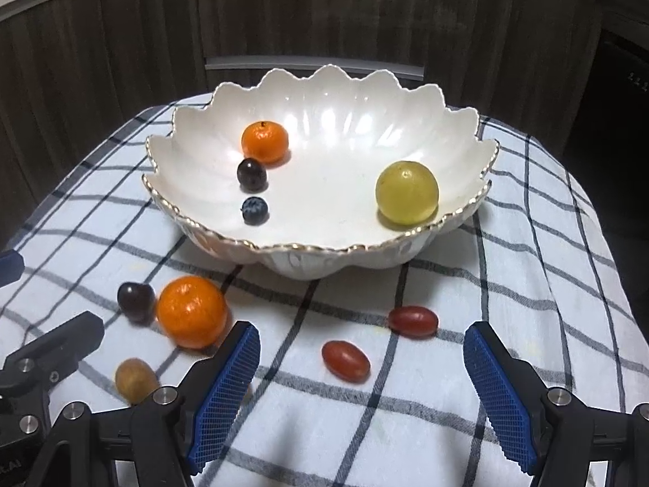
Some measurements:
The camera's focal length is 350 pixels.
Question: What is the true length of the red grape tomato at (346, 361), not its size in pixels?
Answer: Roughly 1.2 inches.

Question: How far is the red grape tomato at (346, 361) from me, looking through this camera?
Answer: Roughly 7.0 inches.

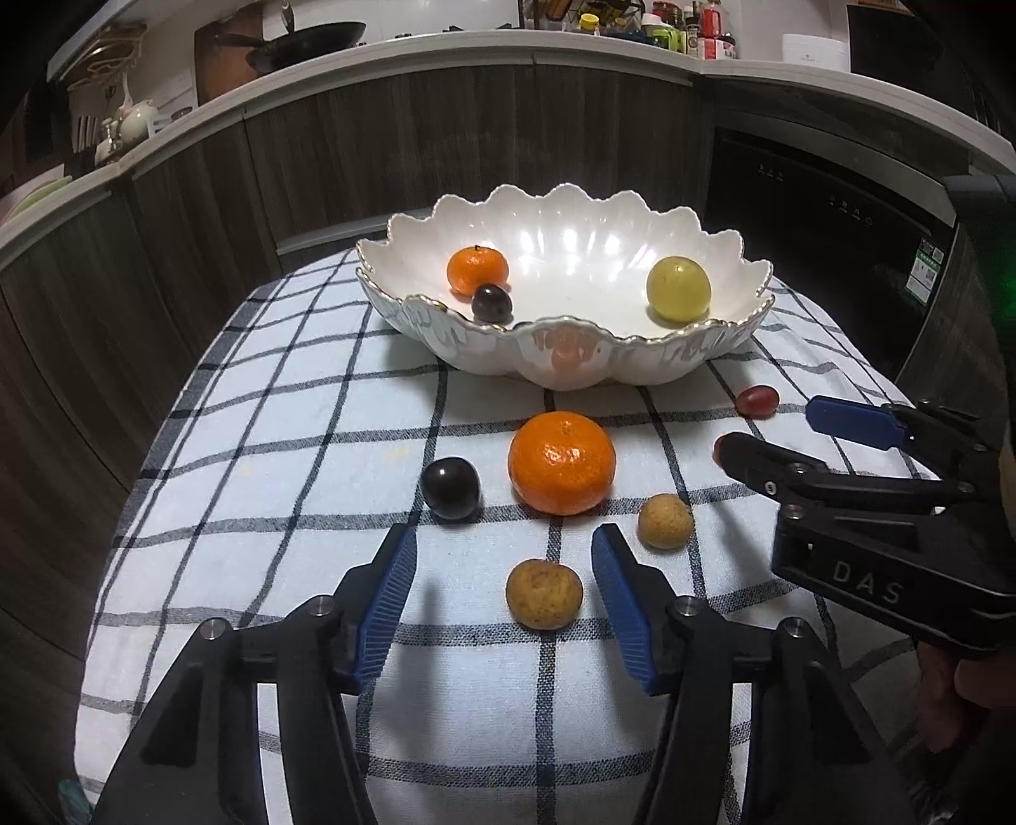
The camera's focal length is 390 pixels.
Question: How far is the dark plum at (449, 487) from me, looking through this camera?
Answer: Roughly 5.9 inches.

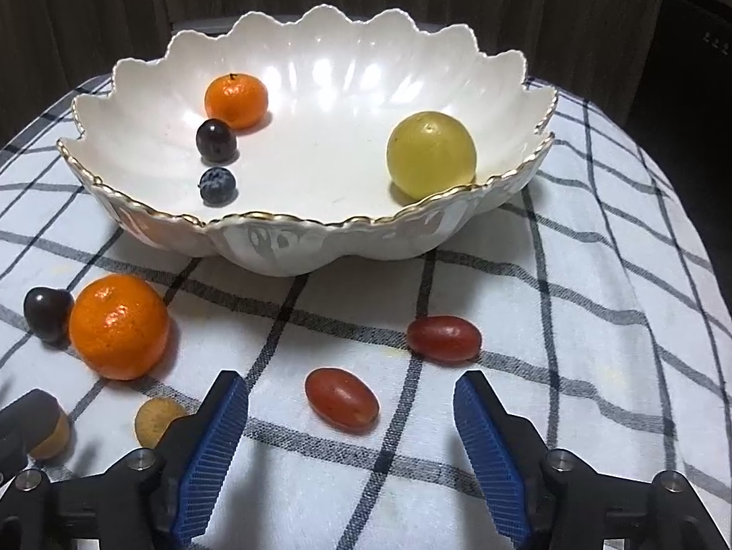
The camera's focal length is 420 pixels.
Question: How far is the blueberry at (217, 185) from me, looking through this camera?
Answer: Roughly 8.5 inches.

